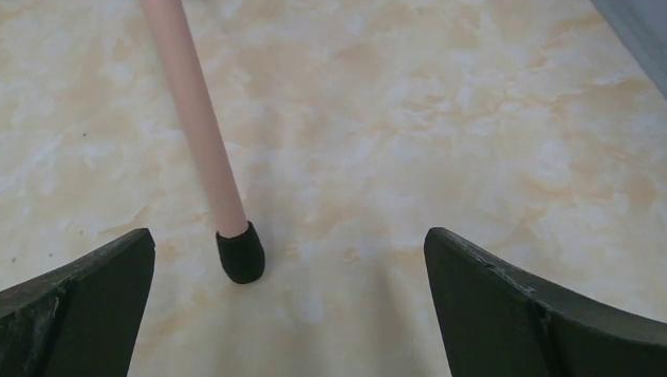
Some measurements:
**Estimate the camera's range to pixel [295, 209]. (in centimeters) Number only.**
22.8

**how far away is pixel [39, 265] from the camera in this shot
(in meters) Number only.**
0.218

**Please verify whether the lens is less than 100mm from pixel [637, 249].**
No

